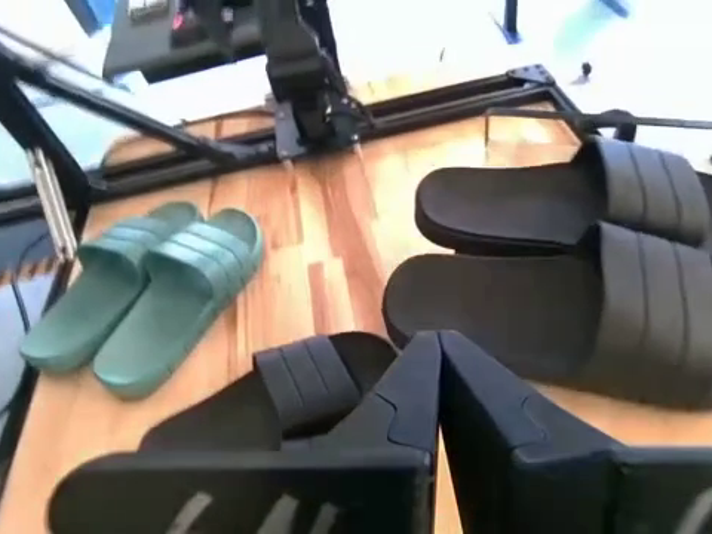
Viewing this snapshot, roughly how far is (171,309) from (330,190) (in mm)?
268

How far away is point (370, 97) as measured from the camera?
2.729 feet

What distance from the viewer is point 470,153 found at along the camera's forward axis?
2.255 feet

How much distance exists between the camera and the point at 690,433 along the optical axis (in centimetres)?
26.4

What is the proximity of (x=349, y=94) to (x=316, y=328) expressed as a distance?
1.559ft

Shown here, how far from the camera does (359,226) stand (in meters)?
0.633

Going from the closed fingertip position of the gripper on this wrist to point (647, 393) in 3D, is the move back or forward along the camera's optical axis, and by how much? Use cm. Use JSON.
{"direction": "forward", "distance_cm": 15.3}

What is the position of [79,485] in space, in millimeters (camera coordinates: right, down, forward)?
(-20, 16, 37)

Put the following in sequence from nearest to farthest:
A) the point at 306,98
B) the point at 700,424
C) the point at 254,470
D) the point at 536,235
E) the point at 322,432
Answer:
1. the point at 254,470
2. the point at 700,424
3. the point at 536,235
4. the point at 322,432
5. the point at 306,98

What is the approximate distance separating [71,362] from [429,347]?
572 mm

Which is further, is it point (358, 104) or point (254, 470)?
point (358, 104)

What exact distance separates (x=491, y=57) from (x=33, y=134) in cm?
73.3

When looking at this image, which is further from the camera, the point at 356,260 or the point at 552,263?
the point at 356,260

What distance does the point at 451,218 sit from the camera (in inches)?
14.12

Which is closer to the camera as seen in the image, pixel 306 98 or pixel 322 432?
pixel 322 432

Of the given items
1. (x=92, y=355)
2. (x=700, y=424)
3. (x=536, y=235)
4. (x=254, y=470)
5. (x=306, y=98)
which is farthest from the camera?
(x=306, y=98)

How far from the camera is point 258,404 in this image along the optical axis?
0.453 meters

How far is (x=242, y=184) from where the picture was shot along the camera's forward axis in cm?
74.4

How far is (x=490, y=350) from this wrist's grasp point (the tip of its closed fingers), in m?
0.193

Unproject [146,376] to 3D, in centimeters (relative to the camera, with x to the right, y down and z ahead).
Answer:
(-21.2, 11.1, 50.7)

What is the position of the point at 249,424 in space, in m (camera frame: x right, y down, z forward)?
(-0.094, 0.142, 0.442)

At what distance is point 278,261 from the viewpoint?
0.619m

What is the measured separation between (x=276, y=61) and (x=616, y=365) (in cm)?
55.7

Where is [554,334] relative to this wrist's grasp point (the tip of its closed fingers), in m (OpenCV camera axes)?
(0.102, 0.022, 0.178)

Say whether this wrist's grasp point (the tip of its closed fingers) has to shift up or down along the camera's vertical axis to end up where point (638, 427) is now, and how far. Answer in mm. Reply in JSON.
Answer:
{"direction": "down", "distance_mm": 77}

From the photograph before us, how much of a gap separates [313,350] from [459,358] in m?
0.384

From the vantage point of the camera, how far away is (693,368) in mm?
239
